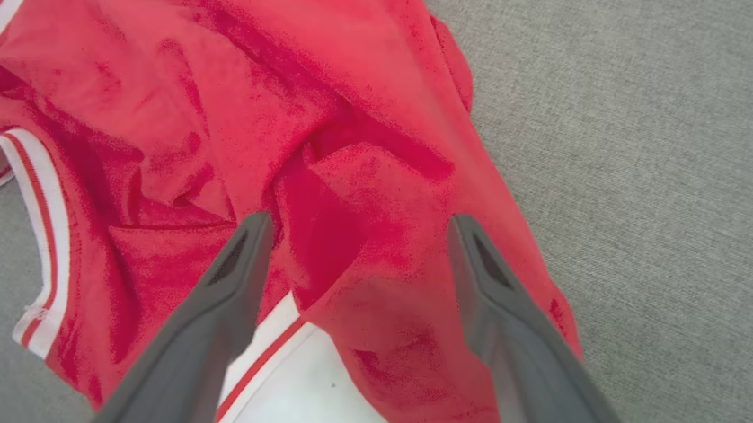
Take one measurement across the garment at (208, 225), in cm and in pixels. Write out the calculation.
Real size: about 23.9 cm
Opposite edges: (18, 340), (468, 70)
Apparent size = sqrt((468 - 18)^2 + (340 - 70)^2) = 525 px
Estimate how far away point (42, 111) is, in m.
0.217
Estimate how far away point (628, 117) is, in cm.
19.3
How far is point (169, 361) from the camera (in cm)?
6.7
